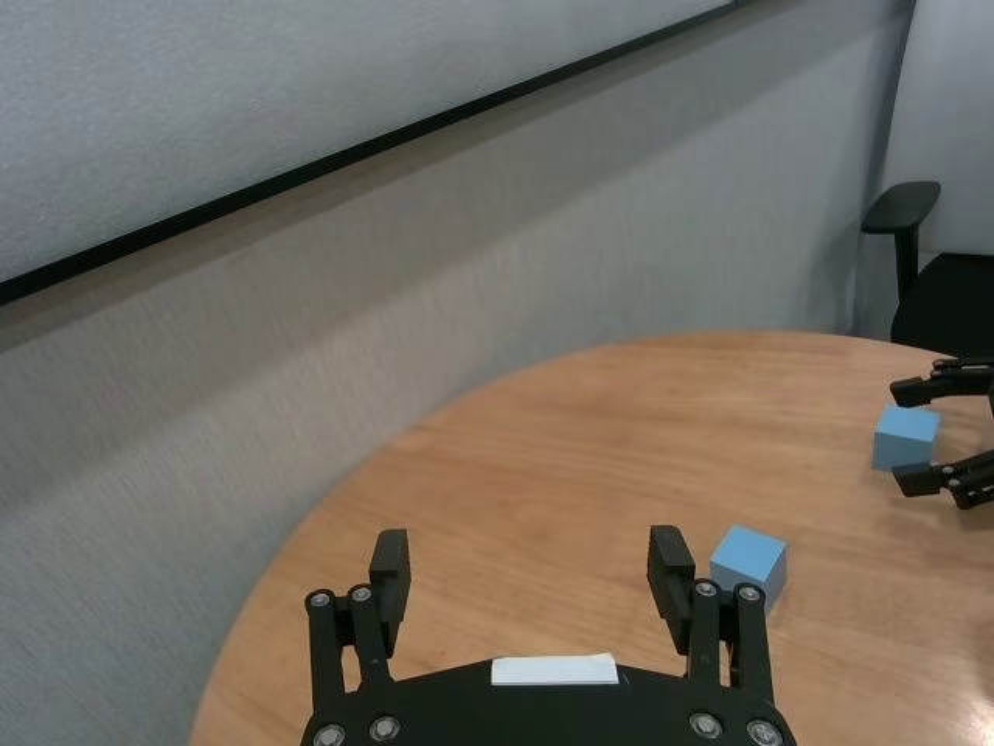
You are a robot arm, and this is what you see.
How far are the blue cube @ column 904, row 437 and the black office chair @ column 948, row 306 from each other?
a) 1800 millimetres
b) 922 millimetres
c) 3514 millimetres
b)

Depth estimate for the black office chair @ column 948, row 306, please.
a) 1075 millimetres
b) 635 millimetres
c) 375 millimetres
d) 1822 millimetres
a)

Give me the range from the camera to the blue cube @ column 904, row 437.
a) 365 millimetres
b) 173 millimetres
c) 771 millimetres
a)

